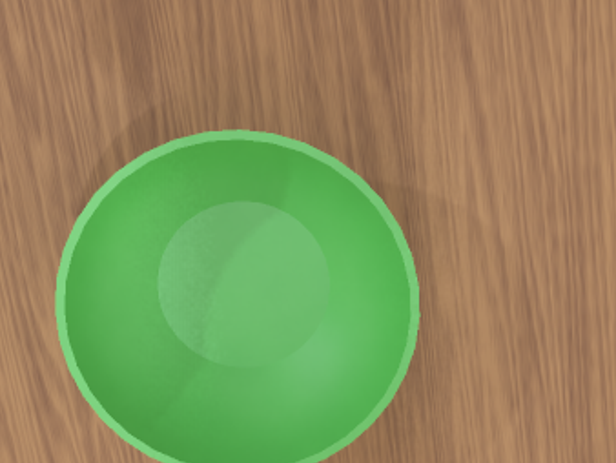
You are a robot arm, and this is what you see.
Along the viewing direction, how far away is the bowl at [237, 305] (mm)? Number only.
305
Q: distance between the spot at pixel [41, 367] and the bowl at [237, 305] (mm)? Number only.
80
What's the length of the vector from the spot at pixel [584, 159] to the spot at pixel [308, 84] (mm)? Number only.
103
Can you tell how far the spot at pixel [312, 143] is from the camera (mm)? Number only.
297
